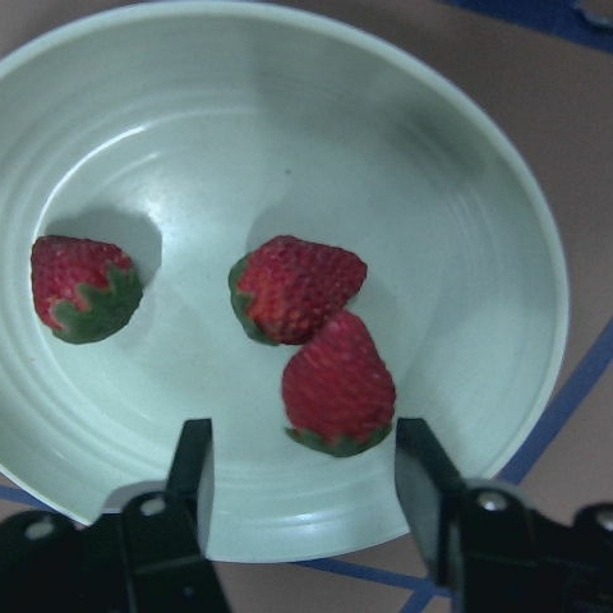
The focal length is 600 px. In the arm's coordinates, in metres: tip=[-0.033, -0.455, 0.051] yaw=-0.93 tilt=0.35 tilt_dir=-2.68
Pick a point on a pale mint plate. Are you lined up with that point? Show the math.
Pale mint plate: pixel (183, 133)
Spot straight below the gripper: (307, 411)
Error right in the picture: about -0.035 m
Error up in the picture: about 0.072 m
Picture right, in the arm's axes = (cos(yaw), sin(yaw)) = (cos(-0.93), sin(-0.93)) = (0.598, -0.802)
Picture up, in the arm's axes = (-sin(yaw), cos(yaw)) = (0.802, 0.598)
Move = error right * picture right + error up * picture up = -0.035 * (0.598, -0.802) + 0.072 * (0.802, 0.598) = (0.037, 0.071) m
New position = tip + move = (-0.033, -0.455) + (0.037, 0.071) = (0.004, -0.384) m
Distance to move = sqrt(0.037^2 + 0.071^2) = 0.080 m
Lined up (within 0.02 m)? 0.080 >= 0.02, so no
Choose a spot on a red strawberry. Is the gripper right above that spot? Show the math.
Red strawberry: pixel (87, 287)
Spot straight below the gripper: (307, 411)
Error right in the picture: about -0.062 m
Error up in the picture: about 0.035 m
Picture right, in the arm's axes = (cos(yaw), sin(yaw)) = (cos(-0.93), sin(-0.93)) = (0.598, -0.802)
Picture up, in the arm's axes = (-sin(yaw), cos(yaw)) = (0.802, 0.598)
Move = error right * picture right + error up * picture up = -0.062 * (0.598, -0.802) + 0.035 * (0.802, 0.598) = (-0.009, 0.071) m
New position = tip + move = (-0.033, -0.455) + (-0.009, 0.071) = (-0.042, -0.384) m
Distance to move = sqrt((-0.009)^2 + 0.071^2) = 0.072 m
Lined up (within 0.02 m)? 0.072 >= 0.02, so no
